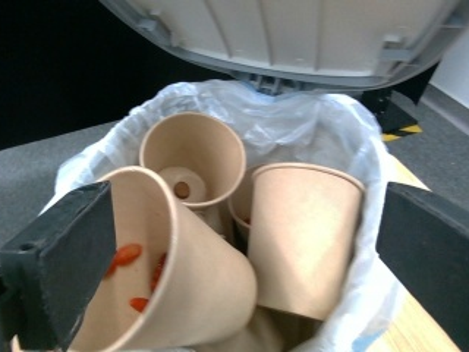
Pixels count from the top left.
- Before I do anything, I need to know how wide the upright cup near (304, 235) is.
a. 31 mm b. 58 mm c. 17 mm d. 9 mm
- b. 58 mm
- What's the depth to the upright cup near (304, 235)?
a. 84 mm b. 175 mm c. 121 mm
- b. 175 mm
